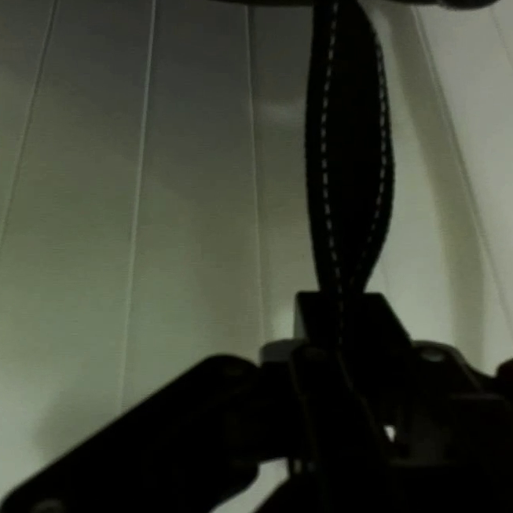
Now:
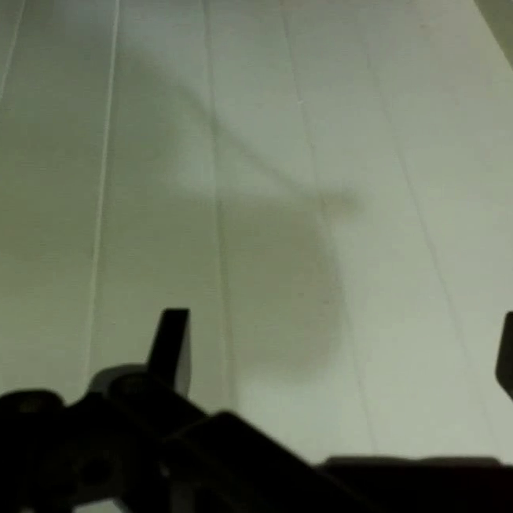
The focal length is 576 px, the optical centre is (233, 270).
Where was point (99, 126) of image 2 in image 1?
[138, 96]
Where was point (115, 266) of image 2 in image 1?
[154, 246]
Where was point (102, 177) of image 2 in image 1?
[141, 151]
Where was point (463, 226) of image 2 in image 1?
out of view
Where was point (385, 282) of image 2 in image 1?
[434, 266]
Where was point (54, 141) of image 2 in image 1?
[93, 112]
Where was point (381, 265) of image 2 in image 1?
[430, 248]
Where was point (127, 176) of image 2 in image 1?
[167, 150]
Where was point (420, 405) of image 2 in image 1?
hidden
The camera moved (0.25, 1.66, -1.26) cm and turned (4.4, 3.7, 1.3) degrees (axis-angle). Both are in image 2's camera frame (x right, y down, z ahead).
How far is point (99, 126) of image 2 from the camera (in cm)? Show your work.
Same point in image 1: (138, 96)
Lens distortion: small
With the camera's turn undone = (138, 96) rotated by (-4.4, -3.7, -1.3) degrees = (98, 144)
Shift in y = 144 - 126 = 18 px
Pixels from centre = 144 - 270 = -126 px
Depth = (focal length * move down - pixels from centre * move ahead) / shift = (576 * 1.66 - (-126) * (-1.26)) / 18 = (956.16 - 158.76) / 18 = 797.4 / 18 = 44.3 cm
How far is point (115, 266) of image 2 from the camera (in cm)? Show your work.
Same point in image 1: (154, 246)
Lens distortion: small
With the camera's turn undone = (154, 246) rotated by (-4.4, -3.7, -1.3) degrees = (116, 292)
Shift in y = 292 - 266 = 26 px
Pixels from centre = 292 - 270 = 22 px
Depth = (focal length * move down - pixels from centre * move ahead) / shift = (576 * 1.66 - 22 * (-1.26)) / 26 = (956.16 - (-27.72)) / 26 = 983.88 / 26 = 37.8 cm
